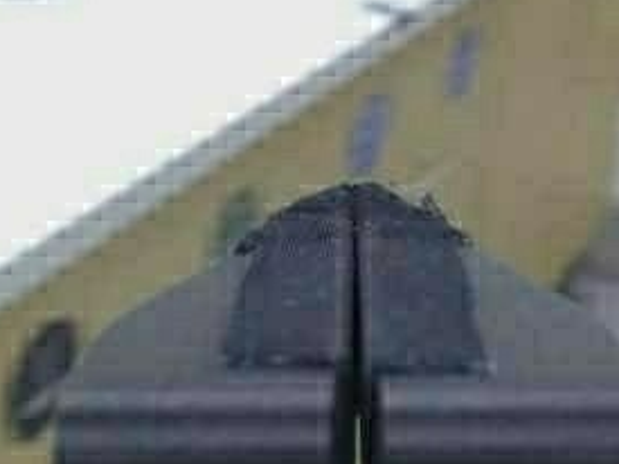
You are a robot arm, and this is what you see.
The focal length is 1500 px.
If you measured straight from the point at [138, 170] to the point at [7, 221] with a ruler, what would you get? Use a full sentence.
The real-world distance between the point at [138, 170] and the point at [7, 221] is approximately 124 millimeters.

If you measured straight from the point at [109, 190] to the point at [478, 91] with a ruler, what would you get? Use a full sentence.
The real-world distance between the point at [109, 190] and the point at [478, 91] is approximately 916 millimeters.

If you measured straight from the point at [491, 224] to the point at [160, 23] with a ruler, what would you get? Use a full sentence.
The real-world distance between the point at [491, 224] and the point at [160, 23] is approximately 872 millimeters.

For this image, determine the depth of the point at [138, 170]. Use a full sentence.
The distance between the lens and the point at [138, 170] is 1081 millimeters.

Depth-wise, the point at [142, 183] or the point at [478, 91]: which comes first? Use a full sentence.
The point at [142, 183] and the point at [478, 91] differ in depth, and the closer of them is the point at [142, 183].

When you look at this photo, can you tell me which of the two, the point at [160, 23] or the point at [7, 221], is positioned farther away from the camera that took it? Use a full sentence.
Between the point at [7, 221] and the point at [160, 23], the one that lies farther from the camera is the point at [160, 23].

the point at [109, 190] or the point at [491, 224] nearer to camera
Use a full sentence.
The nearer to the camera, of the point at [109, 190] and the point at [491, 224], is the point at [109, 190].

